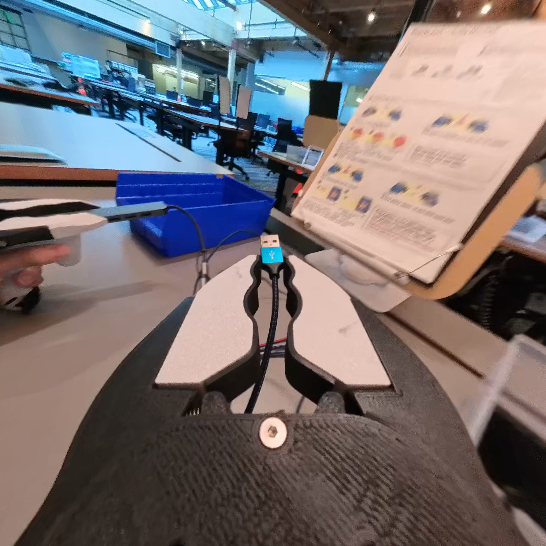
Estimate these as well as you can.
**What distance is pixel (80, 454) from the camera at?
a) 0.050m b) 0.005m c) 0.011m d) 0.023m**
a) 0.050m

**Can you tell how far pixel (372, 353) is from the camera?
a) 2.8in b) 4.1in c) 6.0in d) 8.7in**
a) 2.8in

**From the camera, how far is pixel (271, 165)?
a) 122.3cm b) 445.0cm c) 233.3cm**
c) 233.3cm

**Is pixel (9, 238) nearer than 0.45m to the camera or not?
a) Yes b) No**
a) Yes

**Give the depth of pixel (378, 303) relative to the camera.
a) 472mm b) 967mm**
a) 472mm

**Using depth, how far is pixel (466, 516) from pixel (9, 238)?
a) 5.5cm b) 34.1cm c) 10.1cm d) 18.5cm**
b) 34.1cm

